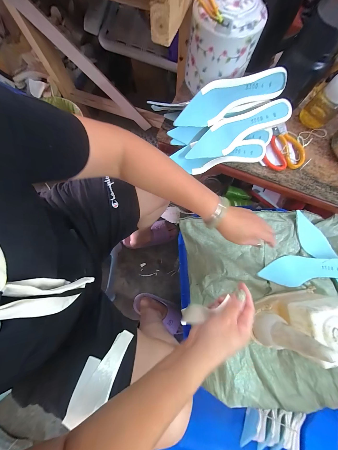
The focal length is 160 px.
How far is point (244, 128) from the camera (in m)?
0.391
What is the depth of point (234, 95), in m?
0.355
